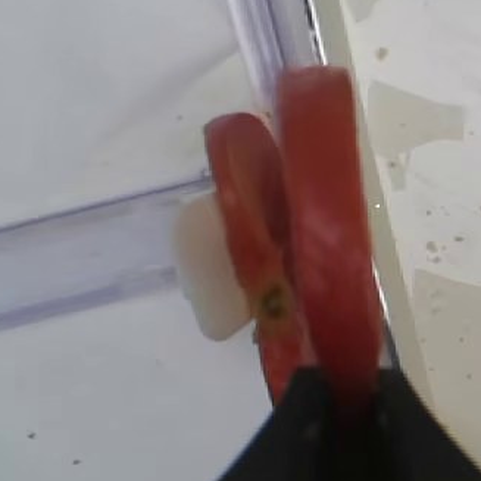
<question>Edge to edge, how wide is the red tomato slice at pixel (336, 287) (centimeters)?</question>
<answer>Somewhere near 1.1 cm.</answer>
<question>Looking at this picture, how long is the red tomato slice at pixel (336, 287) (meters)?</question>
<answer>I make the red tomato slice at pixel (336, 287) about 0.056 m.</answer>
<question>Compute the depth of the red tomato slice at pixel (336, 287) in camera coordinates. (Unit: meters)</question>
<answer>Around 0.106 m.</answer>
